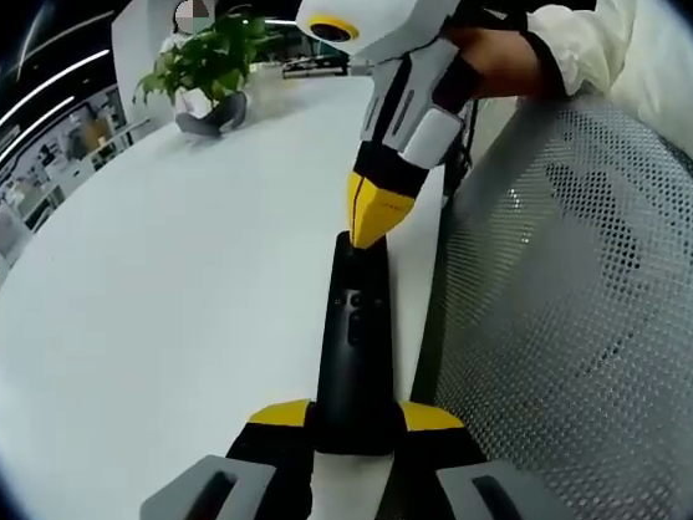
How far off is the spot at pixel <495, 332> from whoever took this picture (centimetres)? Leave out the unit.
12.2
camera to the spot at pixel <421, 320> distance pls
(Unit: centimetres) Leave out the unit.
15.2
what depth is the spot at pixel <475, 200> at
(Unit: centimetres) Leave out the unit.
18.3
Depth estimate for the spot at pixel <176, 283>, please. (Unit: centimetres) Leave out the unit.
18.9
Which is at less depth: the spot at pixel <484, 302> or the spot at pixel <311, 91>?
spot at pixel <484, 302>
So is the spot at pixel <392, 45> further from the camera than 6 cm, would you say? Return a boolean.
True
Estimate the true distance between the spot at pixel <311, 91> and the spot at pixel <484, 302>. (Unit: centimetres) Leave out the unit.
91.6
